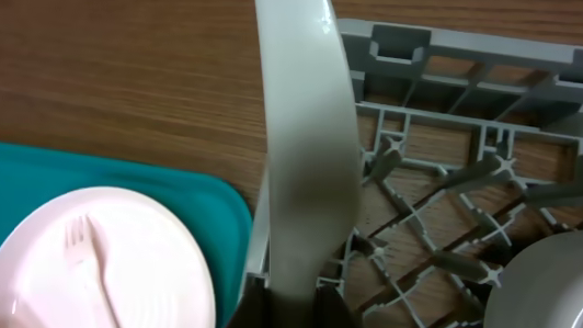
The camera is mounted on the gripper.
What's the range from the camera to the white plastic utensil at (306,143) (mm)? 96
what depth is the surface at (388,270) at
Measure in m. 0.252
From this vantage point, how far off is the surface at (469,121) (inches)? 9.8
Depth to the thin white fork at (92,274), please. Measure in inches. 10.9
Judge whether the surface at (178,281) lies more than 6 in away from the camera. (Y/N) Y
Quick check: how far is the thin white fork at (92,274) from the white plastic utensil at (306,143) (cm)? 25.9
